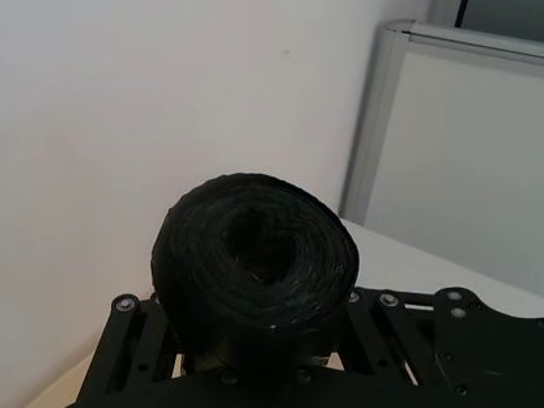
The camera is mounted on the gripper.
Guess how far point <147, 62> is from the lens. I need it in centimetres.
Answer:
Somewhere near 31.3 centimetres.
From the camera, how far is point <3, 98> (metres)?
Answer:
I'd say 0.233 metres.
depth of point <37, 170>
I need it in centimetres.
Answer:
The camera is 26.6 centimetres from point <37, 170>.
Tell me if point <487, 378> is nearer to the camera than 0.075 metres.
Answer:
No.
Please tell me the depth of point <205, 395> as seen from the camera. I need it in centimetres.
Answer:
It's roughly 12.9 centimetres from the lens.
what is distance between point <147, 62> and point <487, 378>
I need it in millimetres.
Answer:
Somewhere around 250 millimetres.
